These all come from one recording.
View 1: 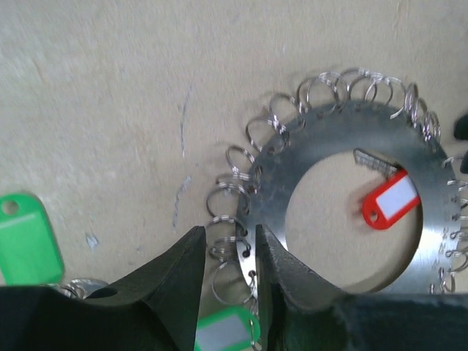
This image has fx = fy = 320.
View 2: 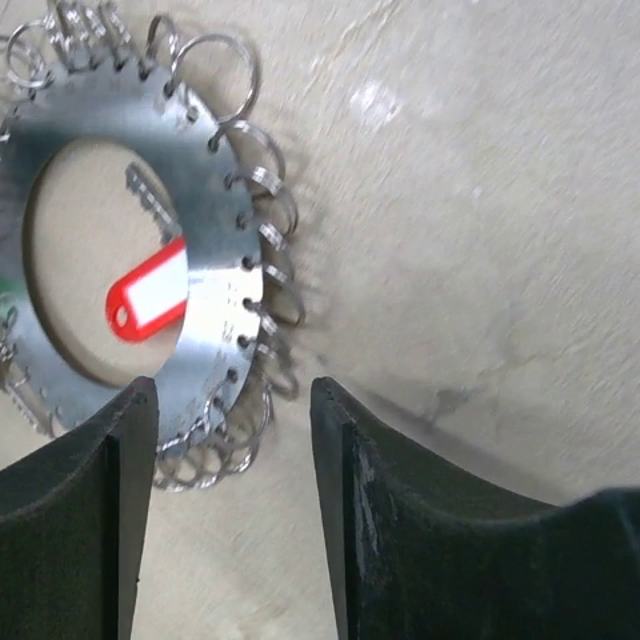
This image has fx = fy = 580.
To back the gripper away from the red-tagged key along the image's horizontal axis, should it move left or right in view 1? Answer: left
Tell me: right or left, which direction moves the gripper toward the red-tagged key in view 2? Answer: left
